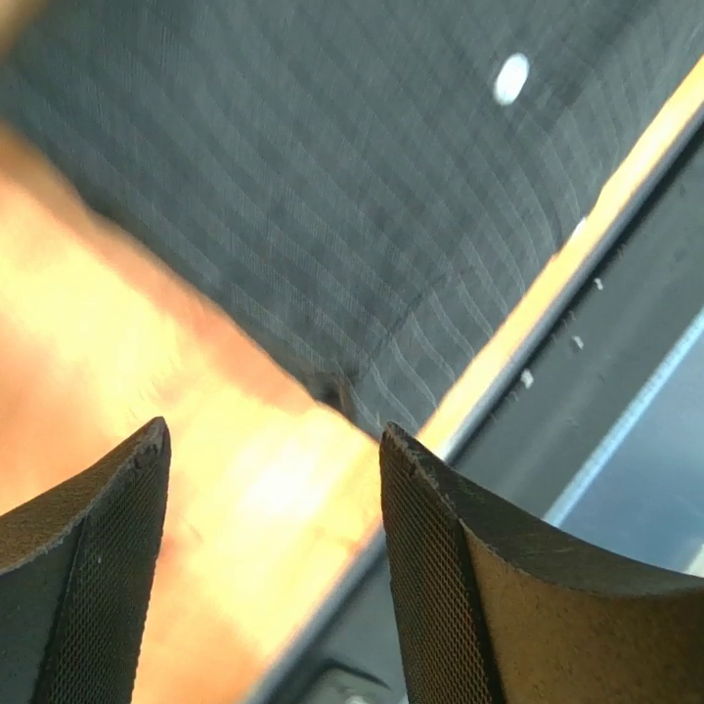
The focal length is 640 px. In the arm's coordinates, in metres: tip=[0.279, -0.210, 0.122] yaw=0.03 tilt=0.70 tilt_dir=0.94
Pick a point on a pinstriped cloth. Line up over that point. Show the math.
Pinstriped cloth: pixel (287, 135)
Where the gripper would land: (141, 319)
Gap right in the image: about 0.039 m
Gap up in the image: about 0.067 m
Image right, in the arm's axes = (cos(yaw), sin(yaw)) = (cos(0.03), sin(0.03)) = (1.000, 0.030)
Image up, in the arm's axes = (-sin(yaw), cos(yaw)) = (-0.030, 1.000)
Move = gap right * image right + gap up * image up = 0.039 * (1.000, 0.030) + 0.067 * (-0.030, 1.000) = (0.037, 0.068) m
Goal = tip + move = (0.279, -0.210) + (0.037, 0.068) = (0.316, -0.142) m
Distance to move = sqrt(0.037^2 + 0.068^2) = 0.077 m
Lined up before moving (within 0.02 m)? 0.077 >= 0.02, so no
